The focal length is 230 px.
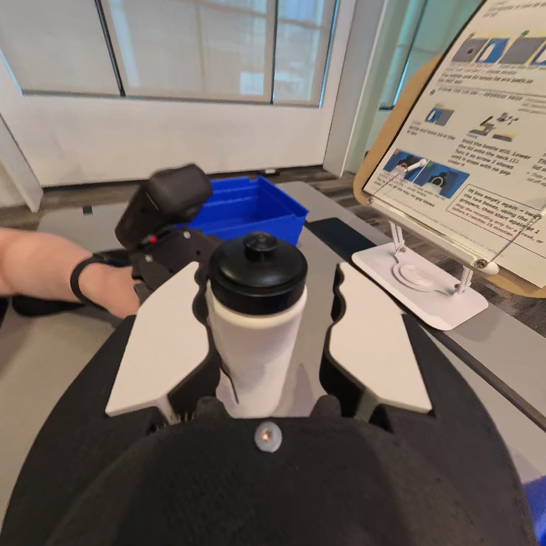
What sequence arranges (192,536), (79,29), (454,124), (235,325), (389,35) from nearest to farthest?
1. (192,536)
2. (235,325)
3. (454,124)
4. (79,29)
5. (389,35)

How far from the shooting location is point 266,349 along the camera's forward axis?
6.22 inches

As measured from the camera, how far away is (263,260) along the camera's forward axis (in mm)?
140

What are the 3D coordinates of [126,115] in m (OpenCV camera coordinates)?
(-1.362, -1.469, 2.168)

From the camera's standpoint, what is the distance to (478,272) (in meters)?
0.31

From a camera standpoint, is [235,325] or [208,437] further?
[235,325]

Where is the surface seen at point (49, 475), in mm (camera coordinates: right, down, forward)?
(-46, 42, 47)

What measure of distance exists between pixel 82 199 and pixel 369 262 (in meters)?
2.65

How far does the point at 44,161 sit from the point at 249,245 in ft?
9.75

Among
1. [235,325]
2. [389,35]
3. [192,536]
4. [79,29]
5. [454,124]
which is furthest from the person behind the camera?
[389,35]

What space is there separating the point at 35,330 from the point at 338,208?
71.4 cm

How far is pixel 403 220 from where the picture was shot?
0.36 meters

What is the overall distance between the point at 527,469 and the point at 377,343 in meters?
0.35

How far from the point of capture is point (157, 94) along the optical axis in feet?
7.35

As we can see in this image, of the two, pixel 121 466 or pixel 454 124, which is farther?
pixel 454 124

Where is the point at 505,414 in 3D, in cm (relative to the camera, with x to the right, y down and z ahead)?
(28.9, 17.7, 29.0)

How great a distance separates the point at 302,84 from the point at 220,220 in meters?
3.12

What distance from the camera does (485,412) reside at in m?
0.06

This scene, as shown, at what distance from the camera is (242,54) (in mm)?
2382

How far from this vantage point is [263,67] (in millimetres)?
2534

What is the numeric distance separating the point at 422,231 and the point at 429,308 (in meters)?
0.16

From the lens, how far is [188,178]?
14.3 centimetres

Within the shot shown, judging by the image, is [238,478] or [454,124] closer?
[238,478]
